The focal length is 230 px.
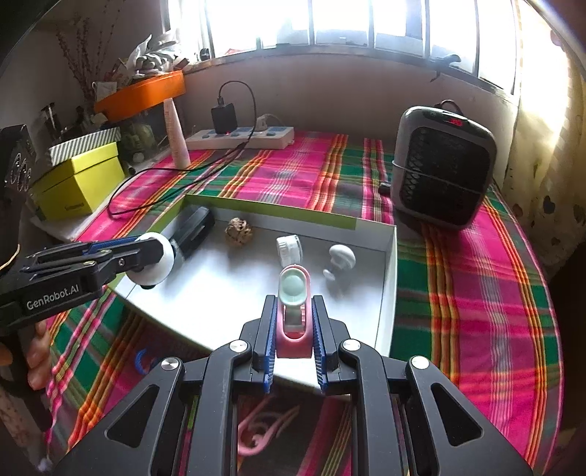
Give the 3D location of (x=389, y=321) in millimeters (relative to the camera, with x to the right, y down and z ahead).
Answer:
(65, 50, 132)

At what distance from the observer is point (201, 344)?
122 mm

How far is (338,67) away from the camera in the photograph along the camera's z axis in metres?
0.393

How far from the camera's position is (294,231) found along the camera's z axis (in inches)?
9.15

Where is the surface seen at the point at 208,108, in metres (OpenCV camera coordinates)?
(-0.237, -0.392, 0.526)

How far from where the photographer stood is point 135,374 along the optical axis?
0.134 m

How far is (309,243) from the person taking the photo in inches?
8.85

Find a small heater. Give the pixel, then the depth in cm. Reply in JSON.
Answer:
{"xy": [441, 166], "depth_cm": 18.3}

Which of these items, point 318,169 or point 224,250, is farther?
point 318,169

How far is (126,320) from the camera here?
6.73 inches

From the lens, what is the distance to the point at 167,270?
0.155m

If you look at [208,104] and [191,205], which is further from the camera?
[208,104]

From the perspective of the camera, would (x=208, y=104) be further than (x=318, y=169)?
Yes

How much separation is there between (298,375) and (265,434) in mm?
50

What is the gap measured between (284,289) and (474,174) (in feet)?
0.721

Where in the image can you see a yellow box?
(78, 182)

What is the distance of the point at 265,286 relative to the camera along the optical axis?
19.3cm

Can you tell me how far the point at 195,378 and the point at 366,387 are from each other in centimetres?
5.7

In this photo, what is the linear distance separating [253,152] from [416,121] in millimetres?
307
